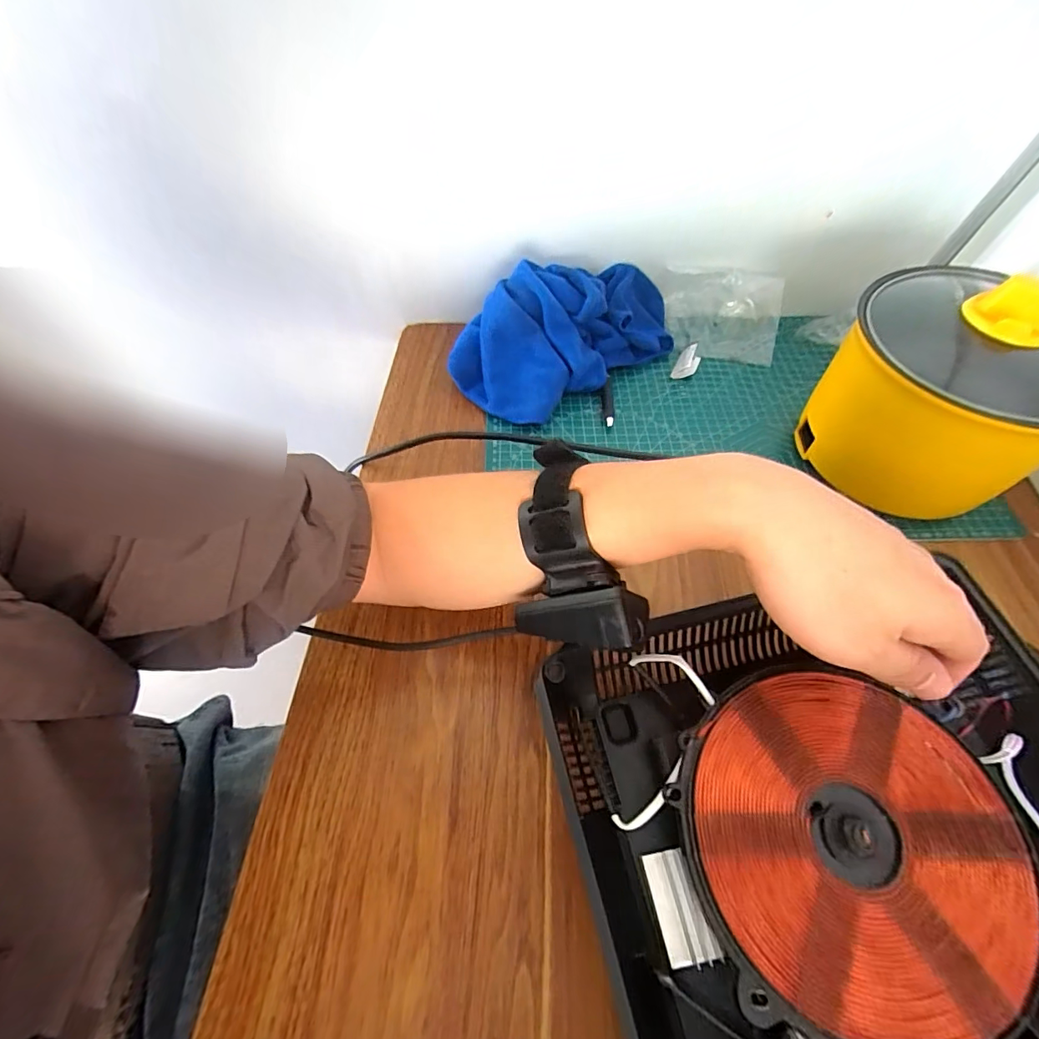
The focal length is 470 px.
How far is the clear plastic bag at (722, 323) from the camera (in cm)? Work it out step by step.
Endpoints: (664, 310), (781, 310)
Physical size ≈ 12.5 cm
Size in the image = 781 - 664 = 117 px
Distance from the camera = focal length * physical size / size in the image = 470 * 12.5 / 117 = 50.2 cm
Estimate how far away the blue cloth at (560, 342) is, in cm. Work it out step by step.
Endpoints: (451, 349), (672, 348)
Physical size ≈ 22.0 cm
Size in the image = sqrt((672 - 451)^2 + (349 - 348)^2) = 221 px
Distance from the camera = focal length * physical size / size in the image = 470 * 22.0 / 221 = 46.8 cm
